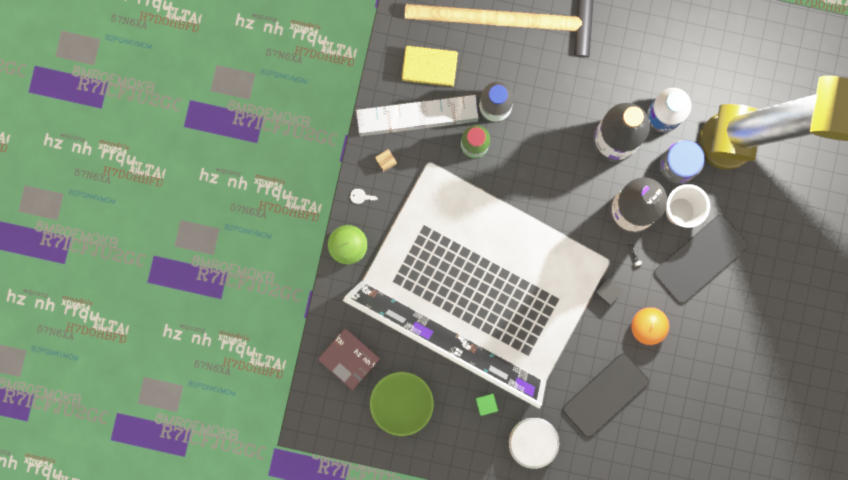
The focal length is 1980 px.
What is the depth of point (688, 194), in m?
3.33
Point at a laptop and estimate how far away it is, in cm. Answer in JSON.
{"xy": [480, 283], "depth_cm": 335.2}
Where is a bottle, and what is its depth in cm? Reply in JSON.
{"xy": [475, 141], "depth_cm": 326.7}
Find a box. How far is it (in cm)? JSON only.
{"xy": [417, 115], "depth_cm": 333.9}
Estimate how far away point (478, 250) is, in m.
3.36
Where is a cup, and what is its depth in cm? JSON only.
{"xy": [687, 206], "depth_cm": 336.9}
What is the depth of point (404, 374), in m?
3.32
